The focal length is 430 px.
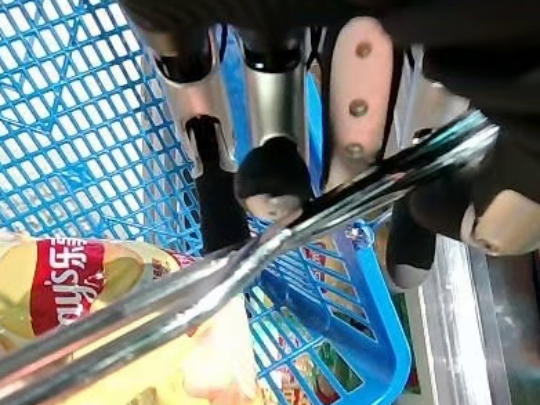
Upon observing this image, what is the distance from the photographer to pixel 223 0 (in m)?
0.077

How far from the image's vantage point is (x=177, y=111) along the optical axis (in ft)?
0.422

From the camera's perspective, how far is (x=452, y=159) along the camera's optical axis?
10.6cm

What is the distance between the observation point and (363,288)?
0.269 meters

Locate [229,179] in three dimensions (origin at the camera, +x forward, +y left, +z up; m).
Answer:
(0.130, 0.012, 0.006)

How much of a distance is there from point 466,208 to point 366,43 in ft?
0.146

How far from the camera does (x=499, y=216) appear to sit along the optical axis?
0.088 metres

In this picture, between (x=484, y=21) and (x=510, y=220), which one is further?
(x=510, y=220)

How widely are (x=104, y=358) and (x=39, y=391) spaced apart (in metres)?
0.013

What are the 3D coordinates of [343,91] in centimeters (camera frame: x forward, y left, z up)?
(11.3, -1.8, 2.7)

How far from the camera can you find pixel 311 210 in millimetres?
108

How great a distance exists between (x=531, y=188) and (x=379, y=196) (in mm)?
37

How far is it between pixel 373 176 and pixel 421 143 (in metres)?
0.014

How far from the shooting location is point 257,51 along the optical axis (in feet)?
0.346

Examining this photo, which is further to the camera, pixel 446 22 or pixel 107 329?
pixel 107 329

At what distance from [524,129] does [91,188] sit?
0.351m

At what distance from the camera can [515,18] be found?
5.2cm

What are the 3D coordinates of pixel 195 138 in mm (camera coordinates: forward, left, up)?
(131, 22, 18)

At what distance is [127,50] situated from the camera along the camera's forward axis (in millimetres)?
366

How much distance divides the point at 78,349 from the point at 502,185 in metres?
0.088
